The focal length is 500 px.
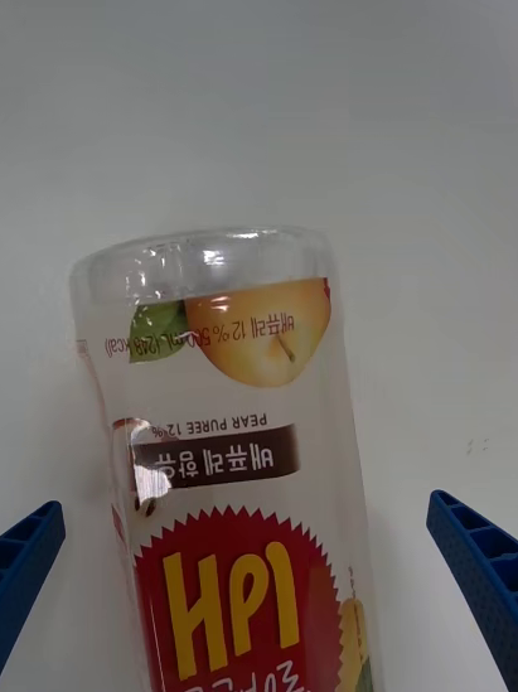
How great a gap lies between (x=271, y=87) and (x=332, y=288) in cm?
7.4

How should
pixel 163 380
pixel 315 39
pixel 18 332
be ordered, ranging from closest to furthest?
pixel 163 380
pixel 18 332
pixel 315 39

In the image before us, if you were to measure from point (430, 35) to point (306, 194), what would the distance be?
0.089m

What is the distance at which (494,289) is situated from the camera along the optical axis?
21.1cm

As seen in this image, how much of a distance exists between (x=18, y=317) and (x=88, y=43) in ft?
0.291

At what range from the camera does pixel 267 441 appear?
10.0cm

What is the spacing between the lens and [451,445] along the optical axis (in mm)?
200

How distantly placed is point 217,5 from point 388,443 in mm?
167

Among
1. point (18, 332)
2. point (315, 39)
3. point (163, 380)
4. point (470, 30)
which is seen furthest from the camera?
point (470, 30)

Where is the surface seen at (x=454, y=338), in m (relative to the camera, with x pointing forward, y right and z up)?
(0.202, 0.079, 0.003)

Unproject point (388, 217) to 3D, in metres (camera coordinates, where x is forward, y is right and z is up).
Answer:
(0.194, 0.050, 0.049)

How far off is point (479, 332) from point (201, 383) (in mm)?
150

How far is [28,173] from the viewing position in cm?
14.9

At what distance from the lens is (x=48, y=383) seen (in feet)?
0.485

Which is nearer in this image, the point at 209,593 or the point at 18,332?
the point at 209,593

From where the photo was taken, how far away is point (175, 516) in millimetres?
101

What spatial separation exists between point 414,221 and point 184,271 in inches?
4.99

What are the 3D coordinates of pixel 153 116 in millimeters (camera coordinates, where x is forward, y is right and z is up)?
(163, -34, 75)

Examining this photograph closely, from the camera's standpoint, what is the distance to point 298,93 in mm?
182

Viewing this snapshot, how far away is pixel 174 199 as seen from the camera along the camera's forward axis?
0.539 ft

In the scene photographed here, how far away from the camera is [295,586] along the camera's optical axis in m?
0.102

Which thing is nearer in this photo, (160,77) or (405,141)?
(160,77)

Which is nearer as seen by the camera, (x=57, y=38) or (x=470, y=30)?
(x=57, y=38)
